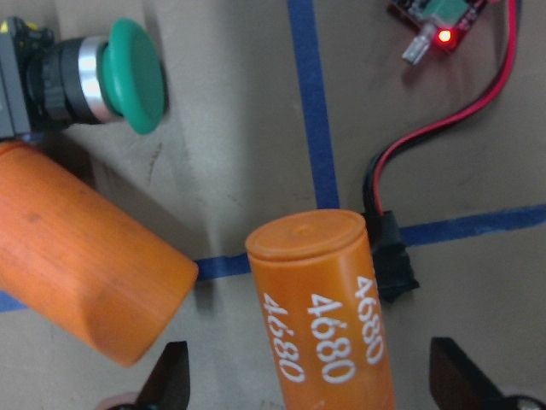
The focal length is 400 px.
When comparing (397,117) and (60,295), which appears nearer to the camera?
(60,295)

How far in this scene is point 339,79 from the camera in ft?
0.535

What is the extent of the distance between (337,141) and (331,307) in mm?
72

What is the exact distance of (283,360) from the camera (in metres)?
0.145

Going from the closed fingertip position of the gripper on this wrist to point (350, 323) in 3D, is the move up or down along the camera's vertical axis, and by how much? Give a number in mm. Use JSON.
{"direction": "up", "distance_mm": 18}

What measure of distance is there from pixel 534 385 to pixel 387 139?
15.4 cm

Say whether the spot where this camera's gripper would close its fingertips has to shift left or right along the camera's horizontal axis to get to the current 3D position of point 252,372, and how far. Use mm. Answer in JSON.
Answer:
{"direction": "left", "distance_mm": 23}

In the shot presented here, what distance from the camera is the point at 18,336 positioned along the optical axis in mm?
180

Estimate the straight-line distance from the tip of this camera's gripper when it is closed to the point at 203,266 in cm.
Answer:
5.7

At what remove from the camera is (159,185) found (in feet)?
0.555

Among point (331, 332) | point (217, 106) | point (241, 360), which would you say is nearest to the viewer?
point (331, 332)

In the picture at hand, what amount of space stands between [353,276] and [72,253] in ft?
0.312

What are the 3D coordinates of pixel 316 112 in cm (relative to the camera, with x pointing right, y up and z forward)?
(1.7, 3.9, 16.6)

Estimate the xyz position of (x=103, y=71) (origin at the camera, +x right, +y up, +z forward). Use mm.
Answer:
(-58, 45, 133)

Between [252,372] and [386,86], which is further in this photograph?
[252,372]

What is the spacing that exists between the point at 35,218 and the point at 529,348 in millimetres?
230

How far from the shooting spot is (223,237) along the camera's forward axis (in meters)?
0.176

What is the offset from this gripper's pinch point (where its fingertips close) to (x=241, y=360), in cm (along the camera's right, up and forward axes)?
(-2.9, -1.6, 3.0)

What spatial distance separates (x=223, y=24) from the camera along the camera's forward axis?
156 millimetres

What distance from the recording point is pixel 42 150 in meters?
0.165

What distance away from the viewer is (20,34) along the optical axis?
134 millimetres

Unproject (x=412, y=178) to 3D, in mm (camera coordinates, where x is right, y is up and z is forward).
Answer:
(61, 13, 175)

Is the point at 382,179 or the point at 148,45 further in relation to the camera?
the point at 382,179

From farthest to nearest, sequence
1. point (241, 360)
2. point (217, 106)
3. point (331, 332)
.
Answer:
point (241, 360)
point (217, 106)
point (331, 332)

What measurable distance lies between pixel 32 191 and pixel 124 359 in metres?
0.066

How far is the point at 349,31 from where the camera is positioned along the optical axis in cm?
15.9

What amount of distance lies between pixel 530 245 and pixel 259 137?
13.7 cm
